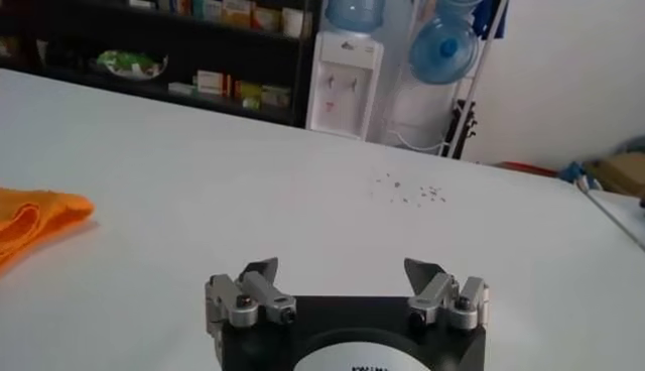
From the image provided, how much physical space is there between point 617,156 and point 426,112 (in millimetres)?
1033

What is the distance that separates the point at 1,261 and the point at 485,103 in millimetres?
2002

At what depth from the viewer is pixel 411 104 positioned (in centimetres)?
184.1

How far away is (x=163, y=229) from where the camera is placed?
346 millimetres

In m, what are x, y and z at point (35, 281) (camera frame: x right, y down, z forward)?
(-0.240, 0.078, 0.270)

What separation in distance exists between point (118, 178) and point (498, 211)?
20.45 inches

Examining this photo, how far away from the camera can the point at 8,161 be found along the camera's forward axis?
410 mm

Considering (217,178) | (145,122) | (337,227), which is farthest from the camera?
(145,122)

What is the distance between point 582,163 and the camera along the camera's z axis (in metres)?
1.897

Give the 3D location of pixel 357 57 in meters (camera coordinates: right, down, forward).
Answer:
(0.134, -0.553, 1.417)

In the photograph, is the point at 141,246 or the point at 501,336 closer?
the point at 501,336

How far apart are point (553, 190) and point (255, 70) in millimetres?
1642

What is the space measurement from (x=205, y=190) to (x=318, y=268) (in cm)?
18.9

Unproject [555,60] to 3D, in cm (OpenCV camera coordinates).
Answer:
(117.5, -64.3, 167.3)

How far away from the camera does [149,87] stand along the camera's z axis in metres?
1.759

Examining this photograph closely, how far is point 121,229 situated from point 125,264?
0.055 metres

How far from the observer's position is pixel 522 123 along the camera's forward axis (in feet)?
6.062

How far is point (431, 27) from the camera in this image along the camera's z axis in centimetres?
141.2

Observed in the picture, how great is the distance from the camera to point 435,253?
14.82 inches

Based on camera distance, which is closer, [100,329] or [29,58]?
[100,329]

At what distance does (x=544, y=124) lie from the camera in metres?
1.832

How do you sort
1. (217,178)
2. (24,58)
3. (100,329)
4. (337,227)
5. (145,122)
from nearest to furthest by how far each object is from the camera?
(100,329) → (337,227) → (217,178) → (145,122) → (24,58)

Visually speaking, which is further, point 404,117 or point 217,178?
point 404,117
